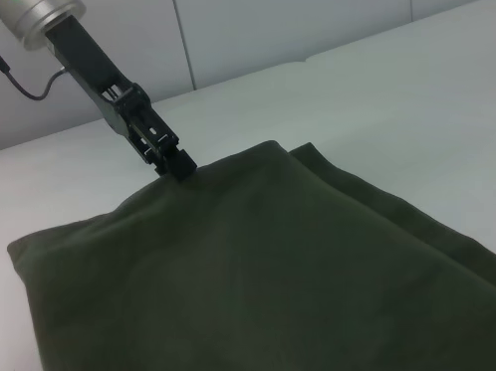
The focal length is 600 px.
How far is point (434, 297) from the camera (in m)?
0.334
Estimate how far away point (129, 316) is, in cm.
36.7
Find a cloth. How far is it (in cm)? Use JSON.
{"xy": [271, 262], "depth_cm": 39.4}
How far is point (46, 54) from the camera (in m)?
0.746
